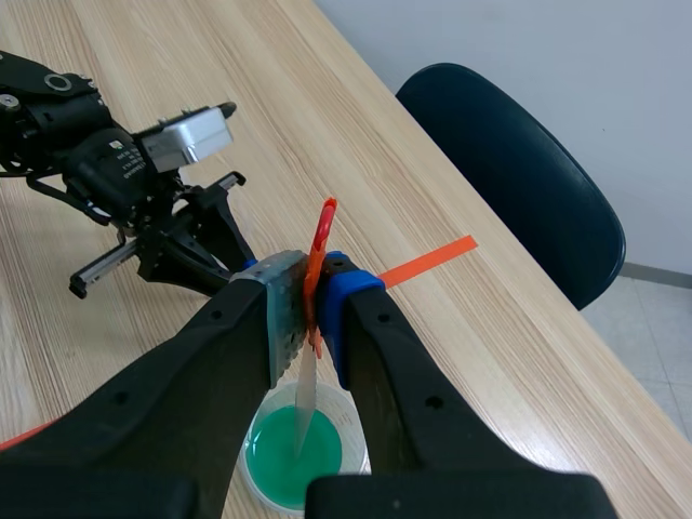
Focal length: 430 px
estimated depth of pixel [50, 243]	0.43 m.
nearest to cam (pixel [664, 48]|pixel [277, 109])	Pixel [277, 109].
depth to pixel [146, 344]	0.40 m.
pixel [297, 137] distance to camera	0.59 m.
